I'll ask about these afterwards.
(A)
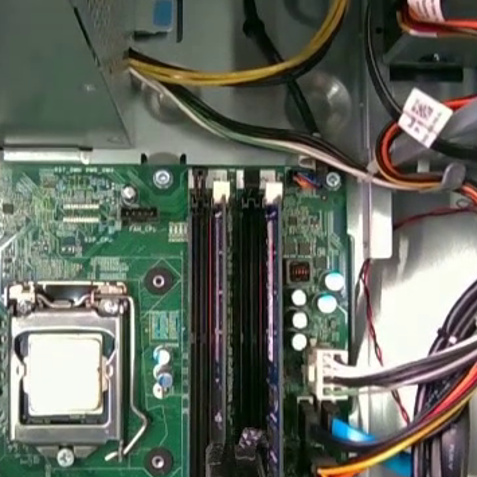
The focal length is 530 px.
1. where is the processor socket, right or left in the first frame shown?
Left.
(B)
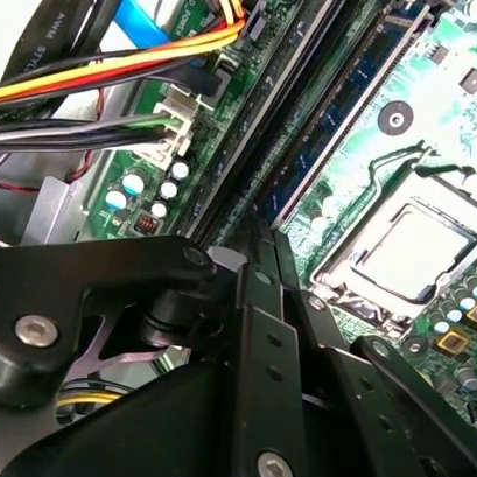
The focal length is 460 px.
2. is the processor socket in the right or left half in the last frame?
Right.
